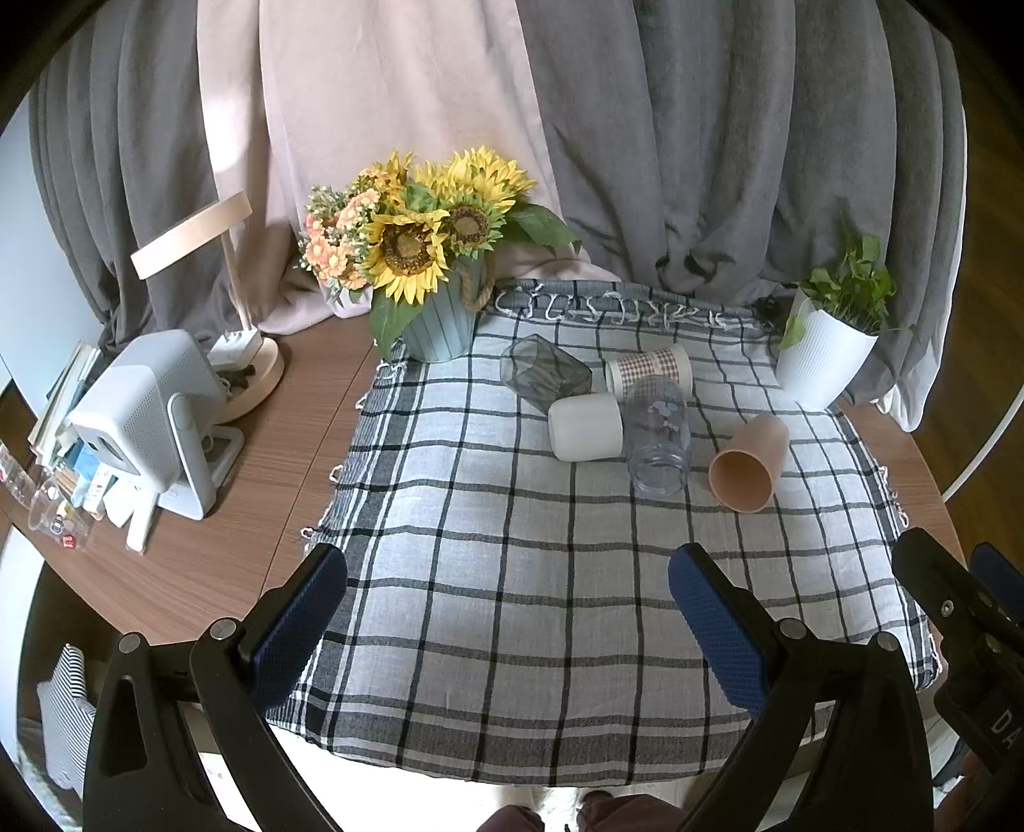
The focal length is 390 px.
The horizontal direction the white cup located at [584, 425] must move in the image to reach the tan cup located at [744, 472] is right.
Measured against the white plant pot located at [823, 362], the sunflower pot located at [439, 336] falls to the left in the image.
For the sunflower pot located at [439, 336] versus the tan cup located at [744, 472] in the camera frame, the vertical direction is up.
